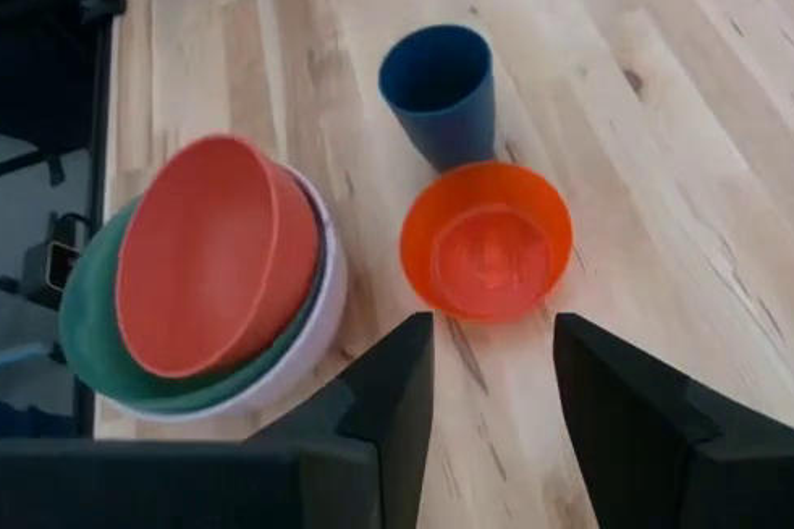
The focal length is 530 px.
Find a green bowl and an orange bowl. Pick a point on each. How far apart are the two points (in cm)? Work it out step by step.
Green bowl: pixel (102, 361), depth ≈ 31.9 cm
Orange bowl: pixel (220, 246), depth ≈ 37.6 cm
Offset across the image ≈ 8.5 cm
Depth offset = 37.6 - 31.9 = 5.7 cm
Straight-line distance = √(offset across the image² + depth offset²) = √(8.5² + 5.7²) = 10.2 cm
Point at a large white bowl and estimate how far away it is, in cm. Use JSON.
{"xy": [309, 345], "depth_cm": 31.4}
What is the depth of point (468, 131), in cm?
36.3
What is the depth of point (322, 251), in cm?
32.4
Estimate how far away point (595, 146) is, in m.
0.418
